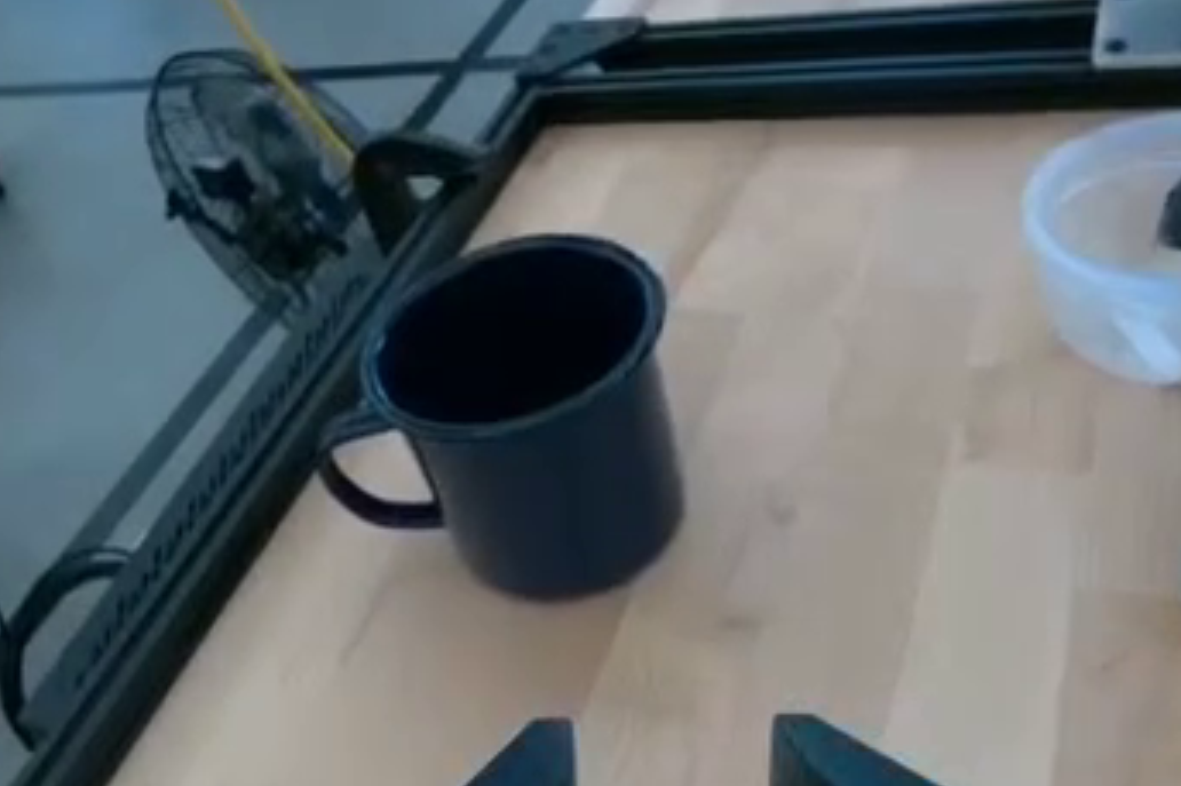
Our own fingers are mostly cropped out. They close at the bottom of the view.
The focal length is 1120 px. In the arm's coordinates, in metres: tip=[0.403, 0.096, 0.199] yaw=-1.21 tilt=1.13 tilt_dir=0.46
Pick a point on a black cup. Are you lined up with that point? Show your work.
Black cup: at (509, 372)
Going straight down, the gripper lands: below the picture
Gap right in the picture ≈ -0.063 m
Gap up in the picture ≈ 0.270 m
Picture right, in the arm's axes = (cos(yaw), sin(yaw)) = (cos(-1.21), sin(-1.21)) = (0.353, -0.936)
Picture up, in the arm's axes = (-sin(yaw), cos(yaw)) = (0.936, 0.353)
Move = gap right · picture right + gap up · picture up = -0.063 · (0.353, -0.936) + 0.270 · (0.936, 0.353) = (0.230, 0.154) m
Target = tip + move = (0.403, 0.096) + (0.230, 0.154) = (0.633, 0.250) m
Distance to move = √(0.230² + 0.154²) = 0.277 m
Lined up (within 0.02 m)? 0.277 ≥ 0.02, so no
